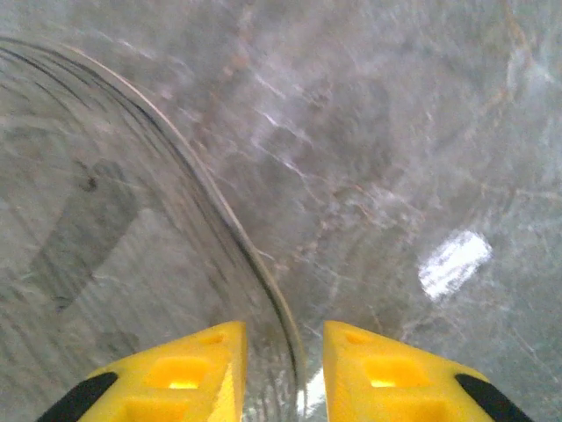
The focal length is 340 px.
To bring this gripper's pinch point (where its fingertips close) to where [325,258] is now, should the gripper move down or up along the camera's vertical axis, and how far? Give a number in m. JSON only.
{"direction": "up", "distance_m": 0.021}

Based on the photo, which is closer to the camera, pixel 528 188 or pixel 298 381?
pixel 528 188

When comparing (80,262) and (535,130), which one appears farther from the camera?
(80,262)

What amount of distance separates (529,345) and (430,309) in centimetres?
2.8

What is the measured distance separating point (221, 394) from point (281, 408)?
5.3 centimetres

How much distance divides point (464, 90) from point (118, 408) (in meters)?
0.094

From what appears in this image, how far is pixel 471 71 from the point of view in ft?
0.257

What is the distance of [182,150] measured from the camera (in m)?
0.091

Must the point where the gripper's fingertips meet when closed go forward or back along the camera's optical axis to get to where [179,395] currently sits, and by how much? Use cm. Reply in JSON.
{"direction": "back", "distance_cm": 3.6}

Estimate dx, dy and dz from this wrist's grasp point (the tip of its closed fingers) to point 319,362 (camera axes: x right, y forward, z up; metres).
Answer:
(0.010, 0.007, -0.010)

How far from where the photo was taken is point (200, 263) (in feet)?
0.320

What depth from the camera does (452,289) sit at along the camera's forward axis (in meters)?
0.090

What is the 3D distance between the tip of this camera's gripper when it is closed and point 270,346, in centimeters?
1.0

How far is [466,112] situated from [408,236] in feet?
0.108

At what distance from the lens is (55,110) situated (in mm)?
93

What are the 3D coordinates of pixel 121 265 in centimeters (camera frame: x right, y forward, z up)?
(-4.8, 10.1, -1.7)

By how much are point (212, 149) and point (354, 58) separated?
42mm

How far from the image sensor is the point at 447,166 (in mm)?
84

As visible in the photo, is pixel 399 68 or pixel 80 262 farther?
pixel 80 262

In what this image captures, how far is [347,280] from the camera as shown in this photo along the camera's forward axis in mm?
93

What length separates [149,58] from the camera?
3.41 inches

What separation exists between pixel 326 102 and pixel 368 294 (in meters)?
0.052

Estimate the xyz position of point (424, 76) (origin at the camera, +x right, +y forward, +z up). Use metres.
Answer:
(0.033, 0.080, 0.031)

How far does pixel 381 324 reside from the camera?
95 mm

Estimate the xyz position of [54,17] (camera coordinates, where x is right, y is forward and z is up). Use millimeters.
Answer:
(-59, 87, 49)
